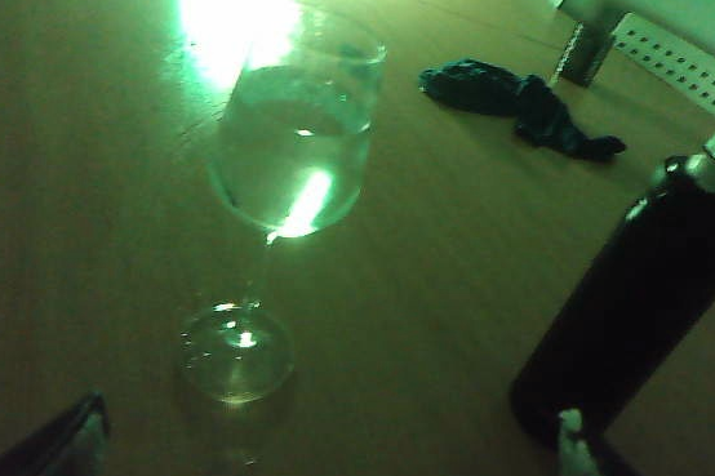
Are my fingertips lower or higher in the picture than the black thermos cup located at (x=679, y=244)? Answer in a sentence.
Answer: In the picture, the fingertips appear lower than the black thermos cup located at (x=679, y=244).
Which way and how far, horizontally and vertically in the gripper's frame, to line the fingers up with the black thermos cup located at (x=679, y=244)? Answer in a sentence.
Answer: The sideways and vertical offset from the gripper's axis to the black thermos cup located at (x=679, y=244) is 16 centimetres to the right and 9 centimetres down.
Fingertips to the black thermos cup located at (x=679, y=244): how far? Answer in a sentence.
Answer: The gap from the gripper tips to the black thermos cup located at (x=679, y=244) is around 26 centimetres.
